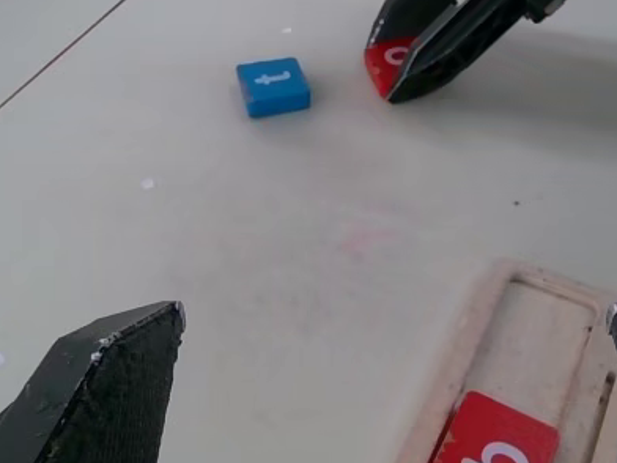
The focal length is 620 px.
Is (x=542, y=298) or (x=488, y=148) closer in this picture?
(x=542, y=298)

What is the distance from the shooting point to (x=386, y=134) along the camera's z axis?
0.280 metres

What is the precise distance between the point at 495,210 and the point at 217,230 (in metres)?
0.111

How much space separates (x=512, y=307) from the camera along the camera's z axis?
215mm

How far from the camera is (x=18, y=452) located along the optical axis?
61mm

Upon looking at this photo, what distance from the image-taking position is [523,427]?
17.8 cm

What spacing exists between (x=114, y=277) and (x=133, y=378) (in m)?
0.158

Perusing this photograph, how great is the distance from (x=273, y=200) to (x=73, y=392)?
193 mm

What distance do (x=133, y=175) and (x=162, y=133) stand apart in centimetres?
2.7

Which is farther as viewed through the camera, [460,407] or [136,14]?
[136,14]

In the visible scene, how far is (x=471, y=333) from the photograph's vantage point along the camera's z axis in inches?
8.14

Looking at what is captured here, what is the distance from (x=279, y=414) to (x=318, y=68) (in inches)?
6.94

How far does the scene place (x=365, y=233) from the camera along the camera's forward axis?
245 millimetres

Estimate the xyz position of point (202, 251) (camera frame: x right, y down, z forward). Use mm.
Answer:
(-41, 8, 242)

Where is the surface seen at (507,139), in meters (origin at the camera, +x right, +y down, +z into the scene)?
(0.088, -0.041, 0.274)

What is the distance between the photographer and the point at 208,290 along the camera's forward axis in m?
0.231

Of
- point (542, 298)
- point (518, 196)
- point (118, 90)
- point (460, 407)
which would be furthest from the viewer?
point (118, 90)

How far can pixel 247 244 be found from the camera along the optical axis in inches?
9.61

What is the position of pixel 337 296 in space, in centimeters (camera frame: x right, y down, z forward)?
(1.1, 2.4, 22.7)

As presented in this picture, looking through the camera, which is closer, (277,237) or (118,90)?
(277,237)

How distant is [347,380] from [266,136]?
124 millimetres

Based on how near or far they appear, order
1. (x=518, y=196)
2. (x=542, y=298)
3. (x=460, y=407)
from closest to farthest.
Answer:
(x=460, y=407)
(x=542, y=298)
(x=518, y=196)

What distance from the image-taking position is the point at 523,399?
19.2cm
